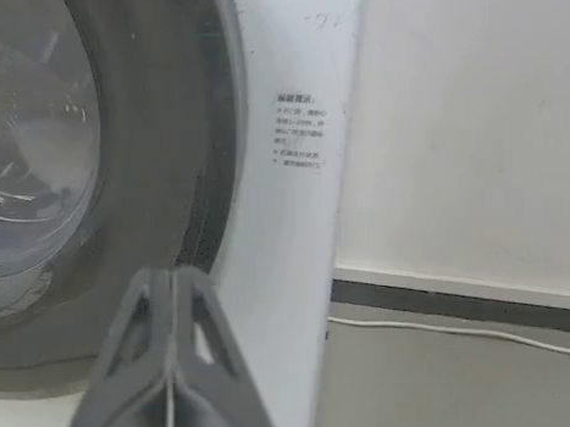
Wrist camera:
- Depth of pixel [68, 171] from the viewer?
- 46.5 cm.
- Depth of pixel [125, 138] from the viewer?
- 37.0 cm.
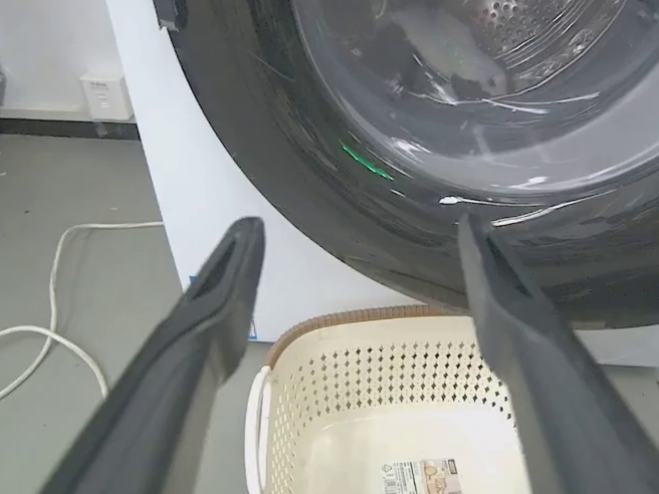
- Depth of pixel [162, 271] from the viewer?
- 81.6 cm.
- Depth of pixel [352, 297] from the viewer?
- 57.9 cm.
